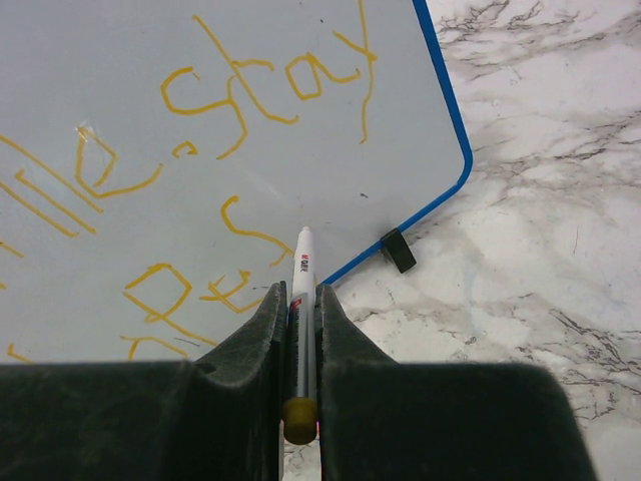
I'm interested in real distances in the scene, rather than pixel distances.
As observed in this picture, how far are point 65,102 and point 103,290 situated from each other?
95 mm

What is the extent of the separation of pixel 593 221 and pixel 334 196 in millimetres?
166

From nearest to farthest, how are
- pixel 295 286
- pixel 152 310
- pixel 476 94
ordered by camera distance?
pixel 295 286
pixel 152 310
pixel 476 94

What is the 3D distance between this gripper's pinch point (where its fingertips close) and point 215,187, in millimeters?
77

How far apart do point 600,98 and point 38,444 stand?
0.347 m

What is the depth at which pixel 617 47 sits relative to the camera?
28.5cm

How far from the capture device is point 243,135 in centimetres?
18.2

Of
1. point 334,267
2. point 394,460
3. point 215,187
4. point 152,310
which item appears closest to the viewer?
point 394,460

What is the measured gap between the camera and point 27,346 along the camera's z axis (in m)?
0.206

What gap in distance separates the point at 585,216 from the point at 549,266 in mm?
41

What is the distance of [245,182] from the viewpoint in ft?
0.636

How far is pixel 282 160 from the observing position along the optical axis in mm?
195

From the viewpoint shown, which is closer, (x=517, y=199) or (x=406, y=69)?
(x=406, y=69)

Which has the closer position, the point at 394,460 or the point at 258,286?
the point at 394,460

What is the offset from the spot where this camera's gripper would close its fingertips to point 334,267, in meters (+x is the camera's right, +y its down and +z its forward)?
(0.012, -0.005, 0.100)

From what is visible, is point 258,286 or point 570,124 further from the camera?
point 570,124

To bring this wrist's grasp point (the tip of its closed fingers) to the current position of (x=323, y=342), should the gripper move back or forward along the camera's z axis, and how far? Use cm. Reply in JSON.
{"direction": "back", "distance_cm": 5.7}

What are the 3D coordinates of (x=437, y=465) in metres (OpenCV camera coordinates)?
(0.009, 0.017, 0.030)

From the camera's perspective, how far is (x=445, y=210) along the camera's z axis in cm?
27.5

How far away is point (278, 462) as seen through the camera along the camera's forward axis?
94mm

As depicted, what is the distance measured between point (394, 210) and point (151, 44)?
15.4 cm

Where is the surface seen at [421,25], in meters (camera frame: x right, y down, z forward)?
(0.047, -0.105, 0.187)

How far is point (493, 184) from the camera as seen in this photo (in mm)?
272

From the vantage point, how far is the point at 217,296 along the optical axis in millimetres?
226

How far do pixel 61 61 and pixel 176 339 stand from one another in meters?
0.155

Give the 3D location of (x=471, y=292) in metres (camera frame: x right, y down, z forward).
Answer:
(0.094, 0.031, 0.250)

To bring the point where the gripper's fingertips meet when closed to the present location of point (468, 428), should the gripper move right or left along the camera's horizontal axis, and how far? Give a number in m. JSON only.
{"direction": "right", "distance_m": 0.018}
